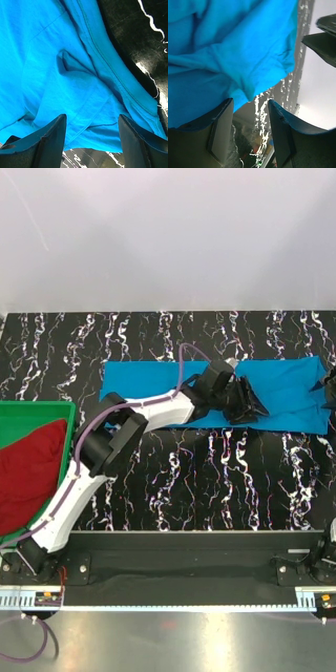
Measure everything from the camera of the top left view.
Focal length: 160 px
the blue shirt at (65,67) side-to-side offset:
Left 3.0cm
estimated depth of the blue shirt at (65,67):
17.5cm
